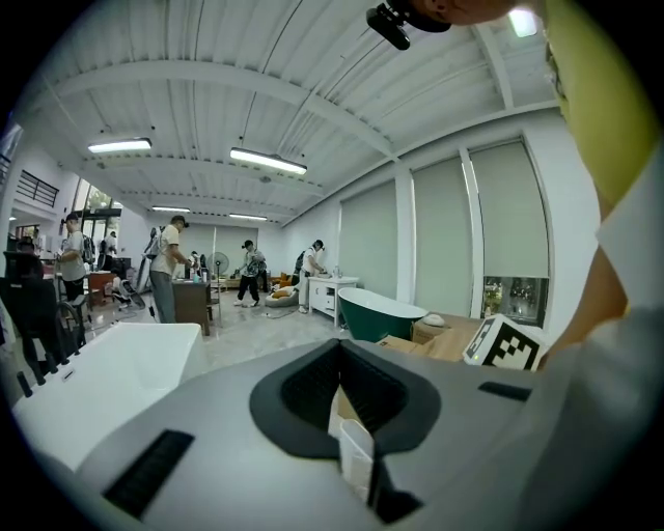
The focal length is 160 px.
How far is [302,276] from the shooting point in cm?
340.3

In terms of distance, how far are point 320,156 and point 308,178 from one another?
2.742 ft

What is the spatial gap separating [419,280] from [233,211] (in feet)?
17.536

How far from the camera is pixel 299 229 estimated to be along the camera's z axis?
197.73 inches

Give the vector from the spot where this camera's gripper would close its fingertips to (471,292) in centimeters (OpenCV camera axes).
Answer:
(154.3, 26.9, 134.2)

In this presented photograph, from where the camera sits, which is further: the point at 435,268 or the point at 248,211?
the point at 248,211

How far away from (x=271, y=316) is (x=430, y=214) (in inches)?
129.17

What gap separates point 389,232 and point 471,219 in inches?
49.80

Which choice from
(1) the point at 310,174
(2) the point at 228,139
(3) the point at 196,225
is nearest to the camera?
(2) the point at 228,139

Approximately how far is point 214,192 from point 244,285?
2.642m

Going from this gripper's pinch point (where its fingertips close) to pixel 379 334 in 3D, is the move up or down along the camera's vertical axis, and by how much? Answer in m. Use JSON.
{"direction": "down", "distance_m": 0.758}

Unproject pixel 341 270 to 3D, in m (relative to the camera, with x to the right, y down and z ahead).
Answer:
(0.130, 0.117, 3.439)

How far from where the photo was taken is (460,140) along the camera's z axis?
4.540ft

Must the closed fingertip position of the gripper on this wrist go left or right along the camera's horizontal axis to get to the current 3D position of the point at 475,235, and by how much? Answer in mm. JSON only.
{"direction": "right", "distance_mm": 1569}

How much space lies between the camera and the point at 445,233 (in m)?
1.805

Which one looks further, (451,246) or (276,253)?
(276,253)

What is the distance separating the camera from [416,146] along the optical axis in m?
1.763

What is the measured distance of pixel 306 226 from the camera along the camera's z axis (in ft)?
15.312

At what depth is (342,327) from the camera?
2.546 meters

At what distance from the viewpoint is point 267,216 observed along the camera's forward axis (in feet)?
15.946

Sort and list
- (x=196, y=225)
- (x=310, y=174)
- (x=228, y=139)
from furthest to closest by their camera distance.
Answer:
(x=196, y=225), (x=310, y=174), (x=228, y=139)

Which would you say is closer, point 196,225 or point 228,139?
point 228,139

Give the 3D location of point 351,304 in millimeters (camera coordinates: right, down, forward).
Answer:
(193, 503, 1948)

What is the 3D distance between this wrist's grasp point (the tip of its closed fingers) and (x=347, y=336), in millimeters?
2345

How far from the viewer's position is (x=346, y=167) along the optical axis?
275.7 cm

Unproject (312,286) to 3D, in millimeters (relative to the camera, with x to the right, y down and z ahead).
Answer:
(-489, 464, 3265)

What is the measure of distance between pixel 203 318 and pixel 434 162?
13.063 ft
